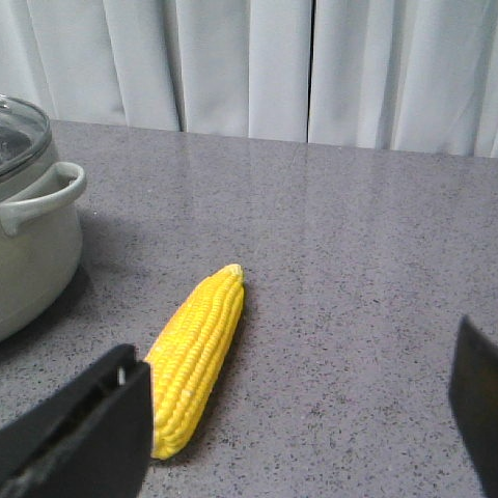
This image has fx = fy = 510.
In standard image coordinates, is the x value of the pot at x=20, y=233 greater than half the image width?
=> no
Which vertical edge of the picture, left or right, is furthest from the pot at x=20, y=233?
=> right
